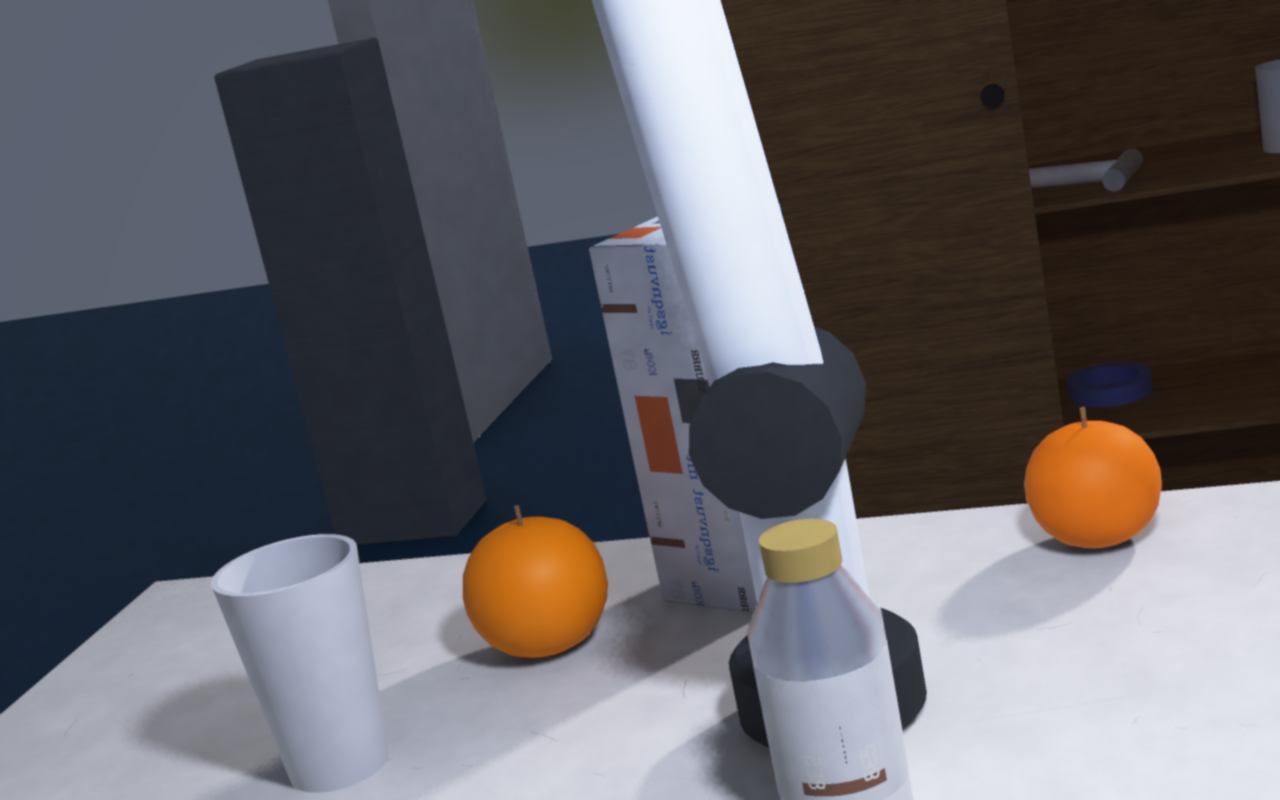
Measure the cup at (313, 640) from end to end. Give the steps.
Physical size ≈ 11.7 cm
Opposite edges: (274, 543), (369, 776)
Size in pixels = sqrt((369 - 274)^2 + (776 - 543)^2) = 252 px
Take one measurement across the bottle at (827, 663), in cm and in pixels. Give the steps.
Physical size ≈ 5.1 cm
Opposite edges: (755, 676), (888, 654)
Size in pixels = sqrt((888 - 755)^2 + (676 - 654)^2) = 135 px
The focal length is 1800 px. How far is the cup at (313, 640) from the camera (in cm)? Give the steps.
Distance = focal length * physical size / size in pixels = 1800 * 11.7 / 252 = 83.6 cm
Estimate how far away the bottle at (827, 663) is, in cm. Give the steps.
Distance = focal length * physical size / size in pixels = 1800 * 5.1 / 135 = 68.0 cm
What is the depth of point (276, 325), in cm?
531.3
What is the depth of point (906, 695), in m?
0.762
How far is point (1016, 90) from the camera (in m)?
2.097
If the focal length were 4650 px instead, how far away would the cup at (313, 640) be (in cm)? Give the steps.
Distance = focal length * physical size / size in pixels = 4650 * 11.7 / 252 = 215.9 cm
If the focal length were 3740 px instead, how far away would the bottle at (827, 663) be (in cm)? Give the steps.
Distance = focal length * physical size / size in pixels = 3740 * 5.1 / 135 = 141.3 cm
